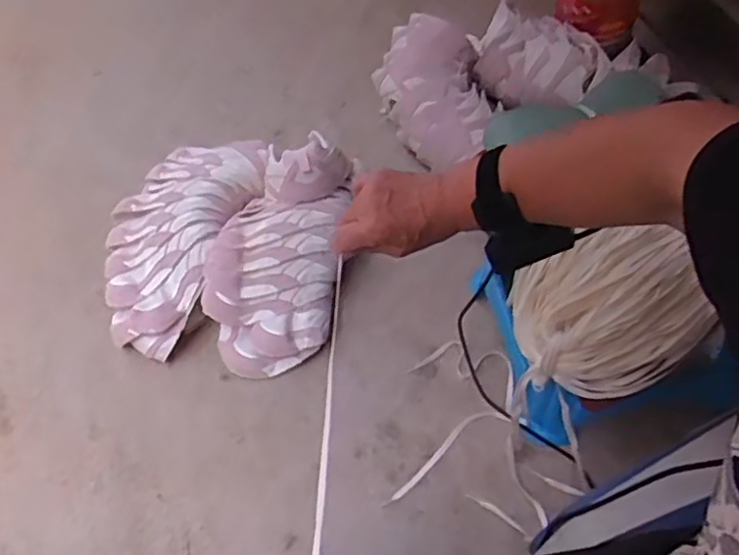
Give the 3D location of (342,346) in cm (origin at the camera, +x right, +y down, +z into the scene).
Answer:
(-4.1, 10.6, 101.9)

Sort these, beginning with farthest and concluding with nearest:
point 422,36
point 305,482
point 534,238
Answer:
1. point 422,36
2. point 305,482
3. point 534,238

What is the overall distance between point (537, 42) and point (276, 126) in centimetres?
52.8

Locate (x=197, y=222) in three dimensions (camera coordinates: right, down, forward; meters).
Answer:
(-0.278, -0.089, 1.074)

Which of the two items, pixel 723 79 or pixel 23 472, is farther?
pixel 723 79

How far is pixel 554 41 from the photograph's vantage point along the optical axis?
3.851 feet

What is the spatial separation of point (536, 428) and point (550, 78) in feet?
2.001

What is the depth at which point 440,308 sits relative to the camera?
104.0 centimetres

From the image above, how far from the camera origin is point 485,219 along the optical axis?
52.7 cm

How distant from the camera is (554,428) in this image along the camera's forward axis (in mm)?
912

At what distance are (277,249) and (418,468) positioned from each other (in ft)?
1.251

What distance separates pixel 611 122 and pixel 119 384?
852mm

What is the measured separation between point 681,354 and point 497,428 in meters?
0.325

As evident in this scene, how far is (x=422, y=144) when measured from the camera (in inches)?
46.30

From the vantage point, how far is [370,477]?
0.917m

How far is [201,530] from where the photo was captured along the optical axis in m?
0.895

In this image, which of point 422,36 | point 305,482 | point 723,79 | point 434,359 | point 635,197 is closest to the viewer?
point 635,197

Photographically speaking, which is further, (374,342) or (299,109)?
(299,109)

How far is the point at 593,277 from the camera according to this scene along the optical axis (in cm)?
66.4

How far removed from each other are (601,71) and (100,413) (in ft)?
3.330

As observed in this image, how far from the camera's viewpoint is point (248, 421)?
95.7 cm

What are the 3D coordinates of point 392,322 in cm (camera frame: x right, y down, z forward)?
(3.6, 7.0, 103.8)

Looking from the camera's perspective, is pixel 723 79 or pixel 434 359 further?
pixel 723 79
